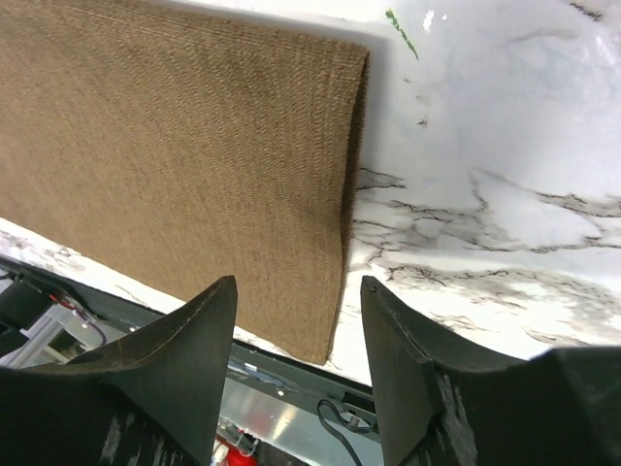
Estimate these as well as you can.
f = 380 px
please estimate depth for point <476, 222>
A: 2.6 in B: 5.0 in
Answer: B
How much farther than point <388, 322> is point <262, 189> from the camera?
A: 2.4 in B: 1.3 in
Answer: A
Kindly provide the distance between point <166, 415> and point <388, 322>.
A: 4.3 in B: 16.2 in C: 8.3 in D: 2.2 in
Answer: D
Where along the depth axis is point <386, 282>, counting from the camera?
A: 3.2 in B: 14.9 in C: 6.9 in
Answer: C
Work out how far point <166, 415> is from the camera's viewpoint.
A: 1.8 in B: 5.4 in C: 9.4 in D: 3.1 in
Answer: D
